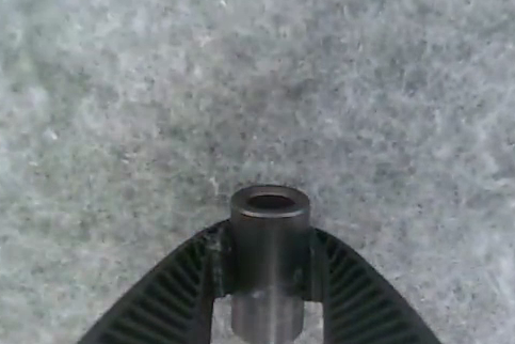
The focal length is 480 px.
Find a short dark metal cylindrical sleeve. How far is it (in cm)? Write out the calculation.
Pixel: (271, 215)
Endpoints: (234, 267), (305, 267)
Span in pixels = 305 − 234 = 71 px
Real span ≈ 1.7 cm
Depth = focal length × real span / span in pixels = 480 × 1.7 / 71 = 11.5 cm
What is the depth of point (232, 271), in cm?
11.6
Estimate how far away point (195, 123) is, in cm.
12.4
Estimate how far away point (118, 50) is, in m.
0.120
